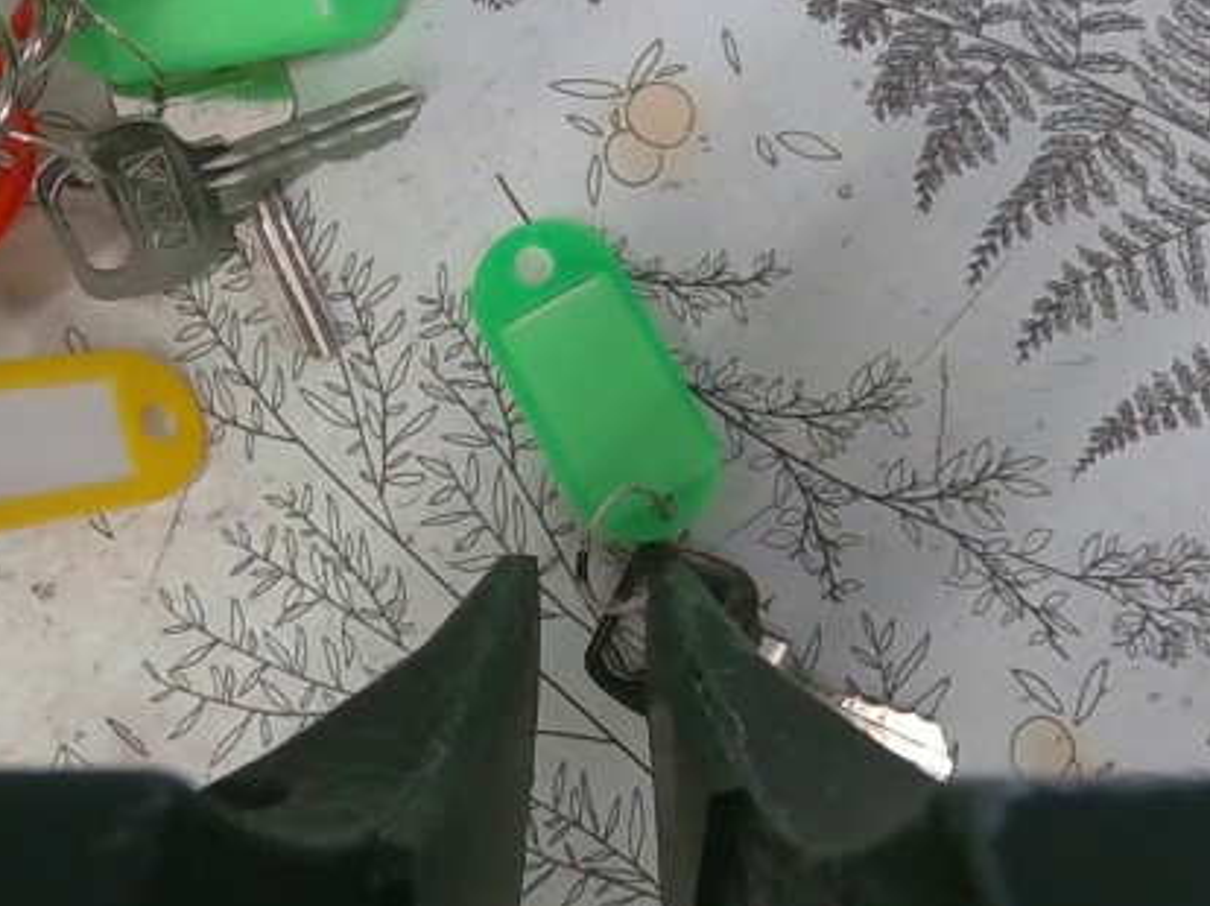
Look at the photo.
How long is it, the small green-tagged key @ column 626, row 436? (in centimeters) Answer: about 4.9 cm
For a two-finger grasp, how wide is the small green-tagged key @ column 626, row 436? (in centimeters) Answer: about 2.2 cm
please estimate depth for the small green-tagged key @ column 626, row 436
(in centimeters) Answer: about 15.9 cm
